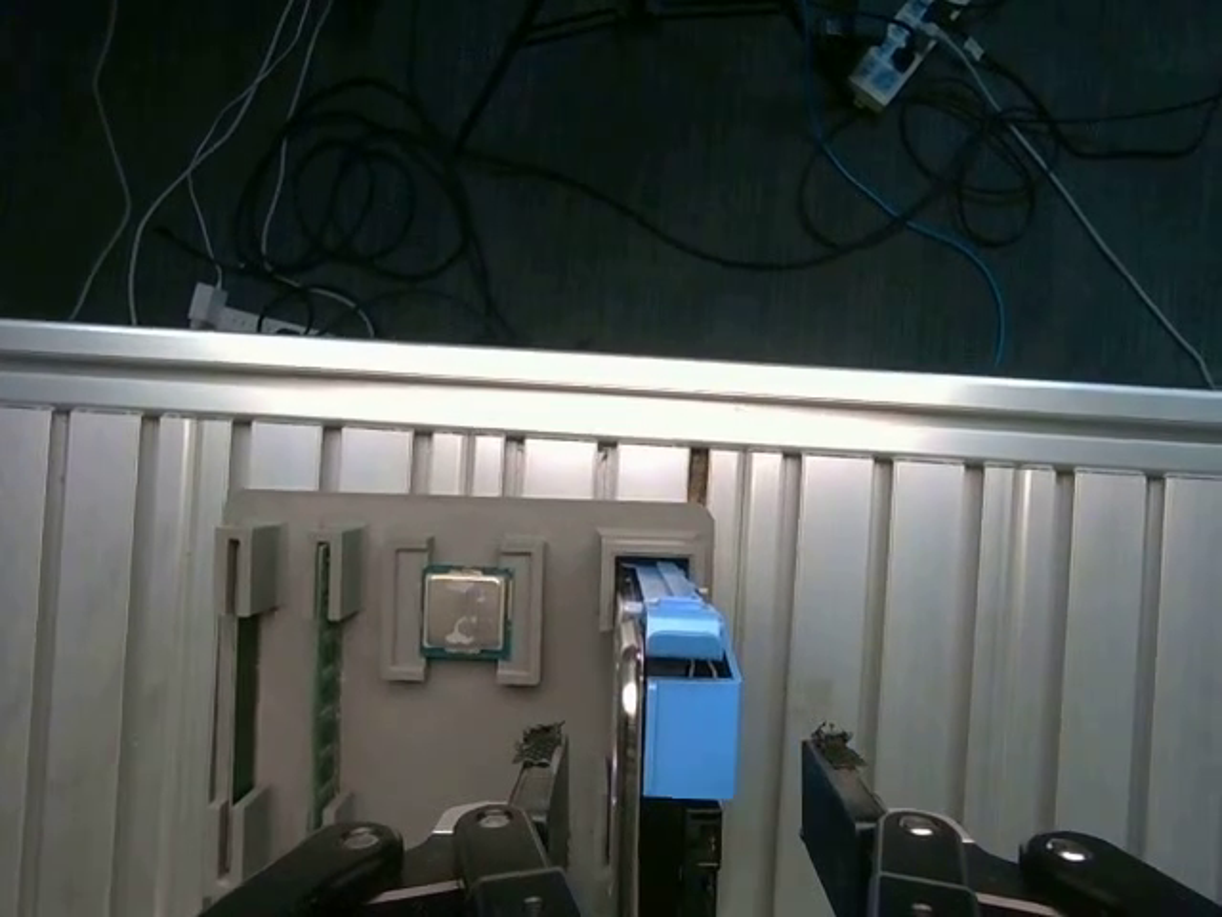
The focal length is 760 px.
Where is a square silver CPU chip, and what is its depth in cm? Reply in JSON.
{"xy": [464, 612], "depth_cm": 30.4}
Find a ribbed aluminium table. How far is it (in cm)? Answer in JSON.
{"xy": [957, 612], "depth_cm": 32.5}
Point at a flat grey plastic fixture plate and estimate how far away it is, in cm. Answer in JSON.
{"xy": [571, 545], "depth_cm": 31.7}
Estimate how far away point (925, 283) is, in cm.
115.5
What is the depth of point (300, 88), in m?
1.171
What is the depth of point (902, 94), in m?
1.160
